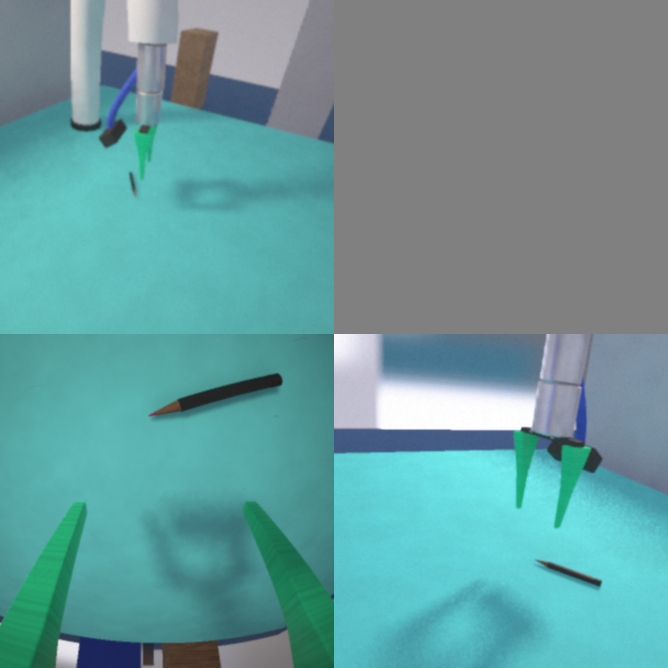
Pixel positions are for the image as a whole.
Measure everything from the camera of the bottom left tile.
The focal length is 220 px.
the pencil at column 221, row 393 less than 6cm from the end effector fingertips no
